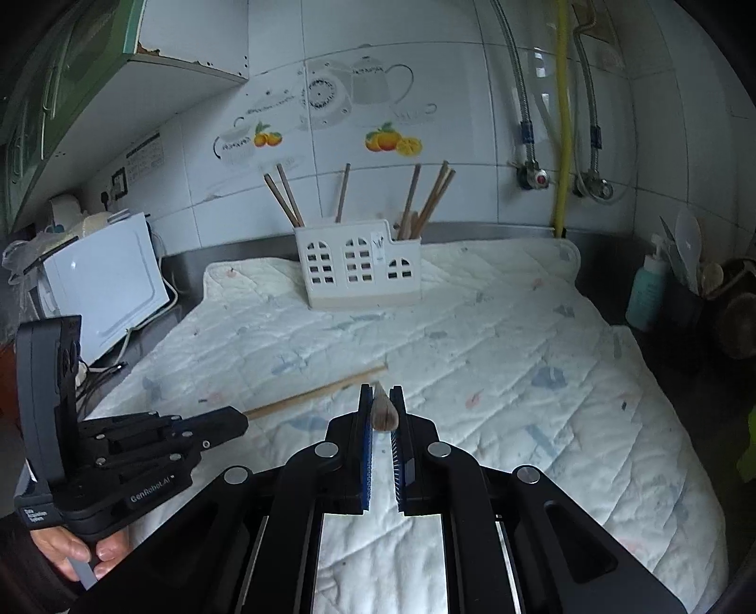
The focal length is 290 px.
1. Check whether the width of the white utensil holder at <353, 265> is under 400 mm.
Yes
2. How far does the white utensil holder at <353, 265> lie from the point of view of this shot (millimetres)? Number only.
440
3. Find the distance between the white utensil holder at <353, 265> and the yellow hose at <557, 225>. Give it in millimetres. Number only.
383
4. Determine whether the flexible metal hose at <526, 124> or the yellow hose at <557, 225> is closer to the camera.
flexible metal hose
